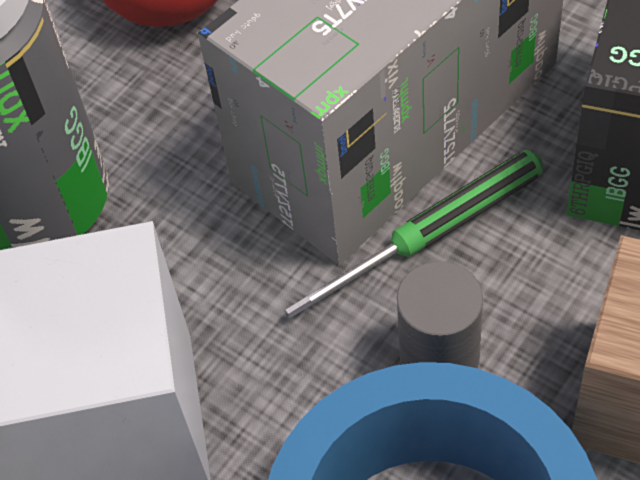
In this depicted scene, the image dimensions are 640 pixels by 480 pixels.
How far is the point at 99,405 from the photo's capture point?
38.3 cm

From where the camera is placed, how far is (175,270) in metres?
0.500

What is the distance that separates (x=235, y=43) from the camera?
44.1cm

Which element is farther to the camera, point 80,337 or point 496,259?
point 496,259

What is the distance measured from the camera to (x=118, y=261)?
41.0cm

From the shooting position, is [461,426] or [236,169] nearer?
[461,426]

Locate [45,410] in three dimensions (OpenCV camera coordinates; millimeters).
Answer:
(-81, 51, 383)

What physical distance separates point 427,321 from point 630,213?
0.344 feet

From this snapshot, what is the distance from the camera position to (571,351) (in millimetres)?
467

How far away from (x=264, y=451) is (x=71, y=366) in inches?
3.64

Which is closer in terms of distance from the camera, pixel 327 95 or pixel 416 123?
pixel 327 95

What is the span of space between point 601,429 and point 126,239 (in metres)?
0.169

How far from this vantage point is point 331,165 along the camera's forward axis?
17.45 inches

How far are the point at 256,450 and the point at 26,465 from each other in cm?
8.6

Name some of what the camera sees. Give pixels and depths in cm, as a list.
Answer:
- screwdriver [442, 218]: 48.9 cm

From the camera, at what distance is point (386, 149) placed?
0.468 metres

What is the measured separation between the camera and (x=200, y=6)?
547 millimetres

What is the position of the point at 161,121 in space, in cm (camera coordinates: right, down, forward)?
(-6.6, -5.0, 54.1)
